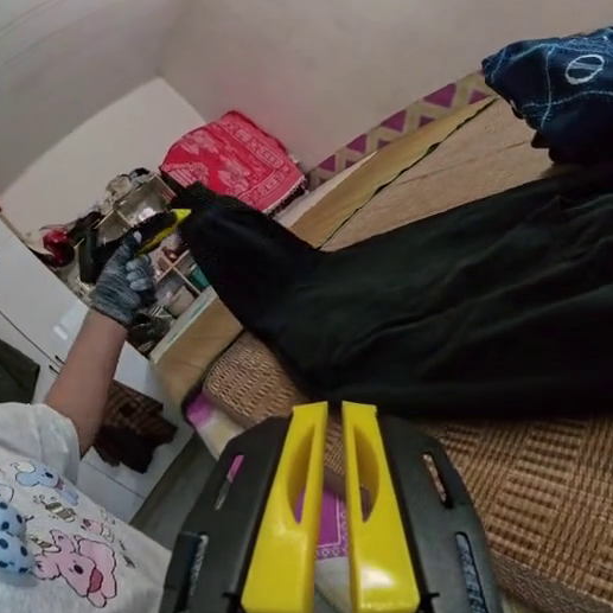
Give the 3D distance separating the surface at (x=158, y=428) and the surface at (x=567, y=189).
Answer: Straight line: 2864 mm.
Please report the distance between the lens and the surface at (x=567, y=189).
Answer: About 352 mm from the camera.
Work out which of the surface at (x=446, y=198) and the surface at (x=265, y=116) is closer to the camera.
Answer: The surface at (x=446, y=198) is closest.
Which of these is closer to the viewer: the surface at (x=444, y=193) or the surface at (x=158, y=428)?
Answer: The closer one is the surface at (x=444, y=193).
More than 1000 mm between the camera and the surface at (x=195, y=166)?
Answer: yes
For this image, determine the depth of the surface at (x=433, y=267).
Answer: I'd estimate 428 mm.
